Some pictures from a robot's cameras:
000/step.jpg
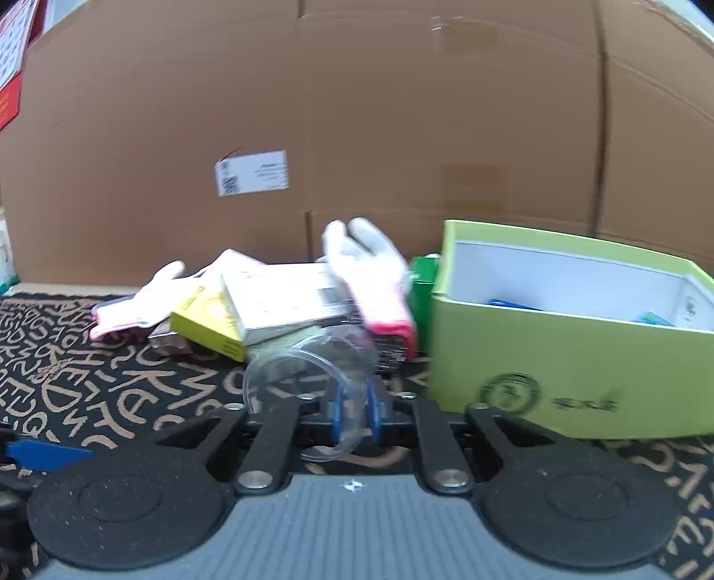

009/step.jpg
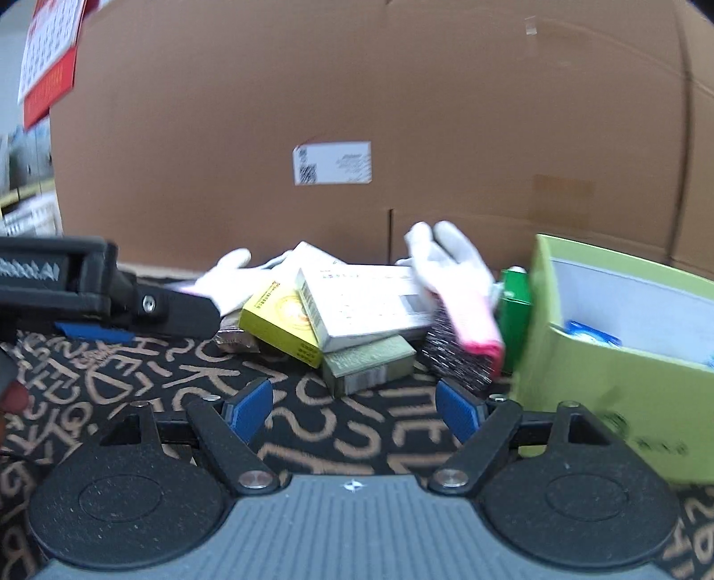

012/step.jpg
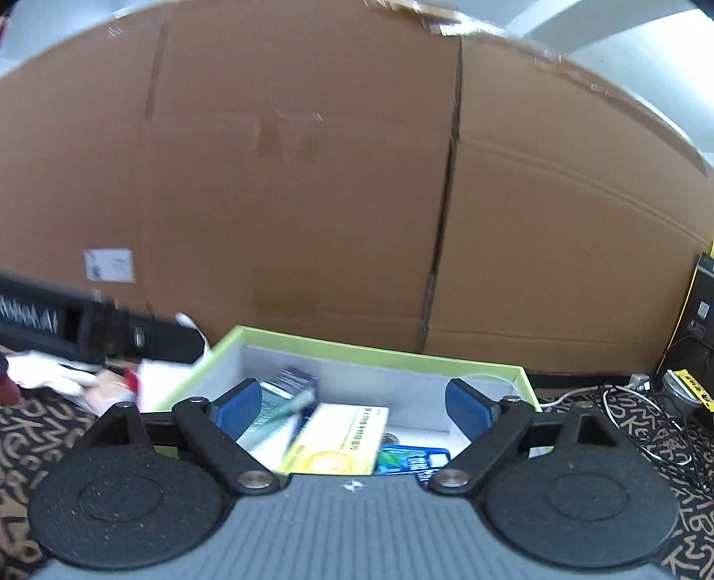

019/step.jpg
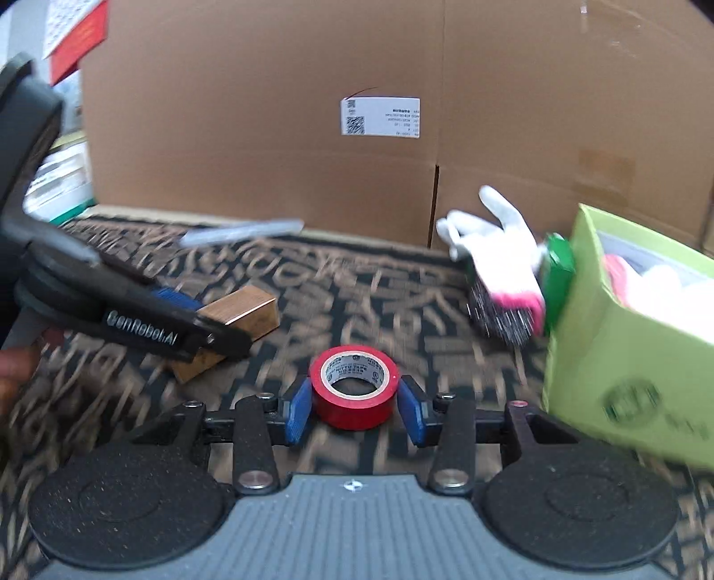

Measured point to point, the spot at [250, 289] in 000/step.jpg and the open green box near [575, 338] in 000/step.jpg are 228 millimeters apart.
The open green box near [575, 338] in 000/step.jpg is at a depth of 140 millimeters.
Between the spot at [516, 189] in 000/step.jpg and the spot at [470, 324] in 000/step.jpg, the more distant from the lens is the spot at [516, 189] in 000/step.jpg.
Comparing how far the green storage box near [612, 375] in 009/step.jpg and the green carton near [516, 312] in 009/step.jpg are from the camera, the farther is the green carton.
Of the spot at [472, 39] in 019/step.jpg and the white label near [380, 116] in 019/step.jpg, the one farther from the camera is the white label near [380, 116] in 019/step.jpg.
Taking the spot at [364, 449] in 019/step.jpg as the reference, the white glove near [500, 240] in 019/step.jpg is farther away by 104 millimeters.
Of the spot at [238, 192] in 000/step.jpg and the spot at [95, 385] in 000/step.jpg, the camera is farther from the spot at [238, 192] in 000/step.jpg.
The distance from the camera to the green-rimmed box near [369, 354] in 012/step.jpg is 332 millimeters.
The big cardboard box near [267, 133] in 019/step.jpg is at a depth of 346 millimeters.
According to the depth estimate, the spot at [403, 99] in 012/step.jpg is 322 millimeters from the camera.
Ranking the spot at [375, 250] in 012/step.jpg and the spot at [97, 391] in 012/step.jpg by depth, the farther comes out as the spot at [375, 250] in 012/step.jpg.
